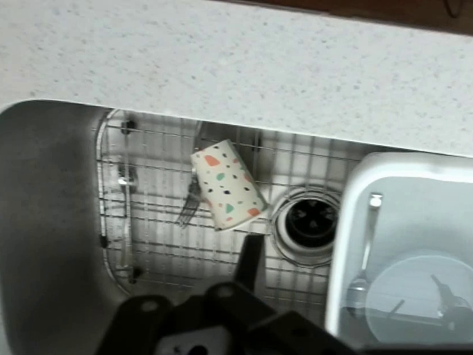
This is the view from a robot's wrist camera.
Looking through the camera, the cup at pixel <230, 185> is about 55 cm away.
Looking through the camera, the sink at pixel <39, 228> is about 54 cm away.
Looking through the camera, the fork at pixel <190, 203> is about 65 cm away.
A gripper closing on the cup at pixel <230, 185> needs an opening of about 7 cm.
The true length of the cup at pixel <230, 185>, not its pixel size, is 11 cm.
